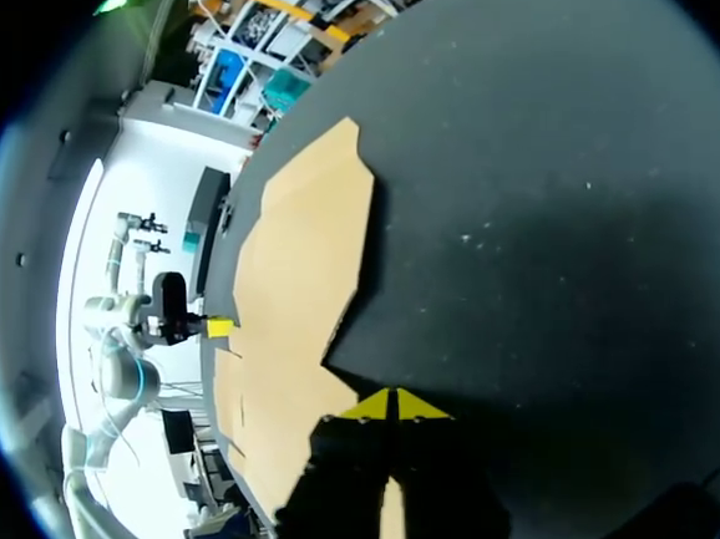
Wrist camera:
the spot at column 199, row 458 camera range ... 111.7 cm
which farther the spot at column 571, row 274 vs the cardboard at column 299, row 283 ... the cardboard at column 299, row 283
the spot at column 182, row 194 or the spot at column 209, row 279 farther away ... the spot at column 182, row 194
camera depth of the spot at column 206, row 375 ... 55.0 cm
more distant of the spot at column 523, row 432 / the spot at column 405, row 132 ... the spot at column 405, row 132
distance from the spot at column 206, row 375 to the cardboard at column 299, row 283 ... 57.3 cm
